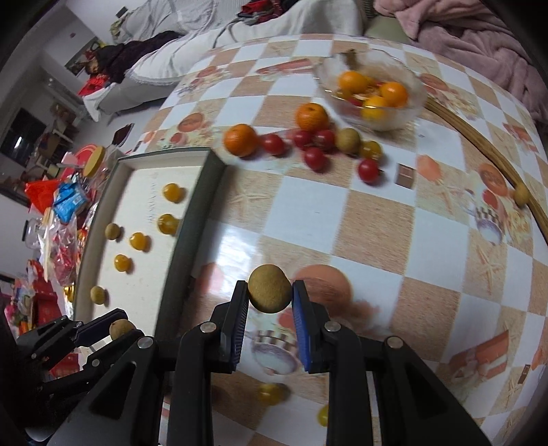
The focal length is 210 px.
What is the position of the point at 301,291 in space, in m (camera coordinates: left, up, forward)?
(-0.017, -0.030, 0.109)

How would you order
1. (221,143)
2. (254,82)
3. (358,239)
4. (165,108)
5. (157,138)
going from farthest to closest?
(165,108) > (157,138) > (254,82) > (221,143) > (358,239)

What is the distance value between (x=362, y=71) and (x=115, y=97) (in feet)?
6.980

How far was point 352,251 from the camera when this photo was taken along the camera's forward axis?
0.166m

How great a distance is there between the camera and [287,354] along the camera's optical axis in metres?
0.157

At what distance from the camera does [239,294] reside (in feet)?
0.344

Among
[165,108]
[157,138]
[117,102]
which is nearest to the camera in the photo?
[157,138]

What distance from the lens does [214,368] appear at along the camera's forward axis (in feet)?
0.215

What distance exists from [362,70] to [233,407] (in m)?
0.414

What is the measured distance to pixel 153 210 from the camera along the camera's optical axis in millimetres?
243

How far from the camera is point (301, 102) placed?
229 mm

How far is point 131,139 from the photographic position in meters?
1.410

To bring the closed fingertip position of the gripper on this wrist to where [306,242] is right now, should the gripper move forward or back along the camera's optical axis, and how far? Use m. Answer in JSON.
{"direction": "forward", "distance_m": 0.051}

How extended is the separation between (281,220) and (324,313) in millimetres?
113

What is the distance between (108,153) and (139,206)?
0.399 meters

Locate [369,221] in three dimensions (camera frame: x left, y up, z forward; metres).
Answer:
(-0.087, 0.011, 0.168)

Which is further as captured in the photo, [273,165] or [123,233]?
[123,233]

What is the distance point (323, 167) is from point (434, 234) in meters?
0.125

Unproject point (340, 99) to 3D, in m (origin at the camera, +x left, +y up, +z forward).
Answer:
(-0.067, 0.125, 0.159)

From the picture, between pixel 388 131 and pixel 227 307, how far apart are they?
230mm

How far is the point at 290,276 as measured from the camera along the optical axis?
176 millimetres

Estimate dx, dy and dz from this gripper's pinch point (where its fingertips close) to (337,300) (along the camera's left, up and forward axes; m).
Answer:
(-0.054, -0.017, 0.029)

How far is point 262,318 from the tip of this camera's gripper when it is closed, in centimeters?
5.6

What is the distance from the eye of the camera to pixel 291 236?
185mm

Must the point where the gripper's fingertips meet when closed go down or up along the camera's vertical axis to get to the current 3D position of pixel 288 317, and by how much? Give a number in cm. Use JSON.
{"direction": "down", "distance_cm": 3.3}

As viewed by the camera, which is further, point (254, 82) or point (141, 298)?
point (254, 82)

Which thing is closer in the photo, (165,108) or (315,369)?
(315,369)
